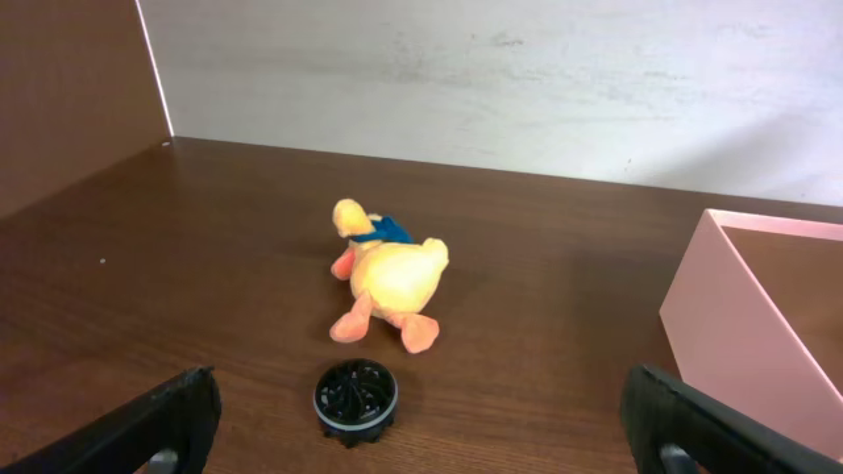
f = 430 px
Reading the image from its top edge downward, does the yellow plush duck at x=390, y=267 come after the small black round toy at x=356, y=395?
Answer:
No
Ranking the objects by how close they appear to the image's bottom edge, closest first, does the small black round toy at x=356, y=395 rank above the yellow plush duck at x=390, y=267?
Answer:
Yes
